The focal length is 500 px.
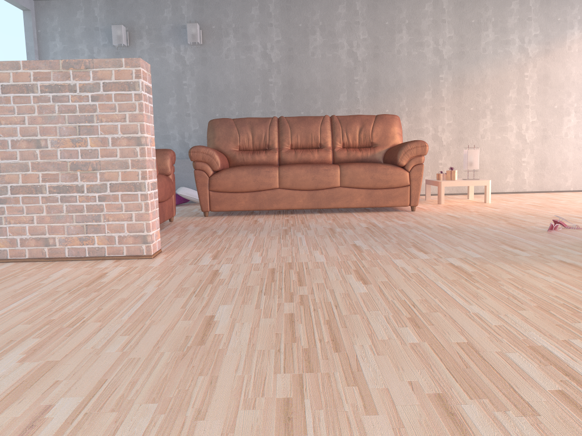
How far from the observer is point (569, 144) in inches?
249

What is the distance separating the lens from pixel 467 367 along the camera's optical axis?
1246mm

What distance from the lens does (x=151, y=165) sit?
2763mm

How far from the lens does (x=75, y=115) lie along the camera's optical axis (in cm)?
263

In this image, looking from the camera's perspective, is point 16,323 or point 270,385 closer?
point 270,385

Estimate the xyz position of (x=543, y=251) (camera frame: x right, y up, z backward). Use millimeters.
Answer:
(1325, -178, -2649)

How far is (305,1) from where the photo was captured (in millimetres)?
6080

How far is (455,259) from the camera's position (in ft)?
8.22

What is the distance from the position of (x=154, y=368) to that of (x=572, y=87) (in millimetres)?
6579

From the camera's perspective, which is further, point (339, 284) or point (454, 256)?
point (454, 256)

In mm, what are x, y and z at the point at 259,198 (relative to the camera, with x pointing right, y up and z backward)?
(-289, 174, -4613)

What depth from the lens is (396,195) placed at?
4.62 metres

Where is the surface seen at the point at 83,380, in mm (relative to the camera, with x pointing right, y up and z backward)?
(-504, -395, -1227)

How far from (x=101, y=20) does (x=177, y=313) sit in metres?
5.45

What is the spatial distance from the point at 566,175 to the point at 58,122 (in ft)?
19.7

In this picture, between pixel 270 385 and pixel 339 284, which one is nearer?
pixel 270 385

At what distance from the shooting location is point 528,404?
1.05 m

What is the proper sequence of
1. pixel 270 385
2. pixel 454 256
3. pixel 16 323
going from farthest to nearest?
pixel 454 256, pixel 16 323, pixel 270 385

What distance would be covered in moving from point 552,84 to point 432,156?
1708 mm

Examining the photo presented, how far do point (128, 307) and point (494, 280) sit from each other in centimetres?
145

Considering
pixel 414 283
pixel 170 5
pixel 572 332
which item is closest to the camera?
pixel 572 332

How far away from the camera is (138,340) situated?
1485 millimetres

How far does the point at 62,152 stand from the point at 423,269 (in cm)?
193
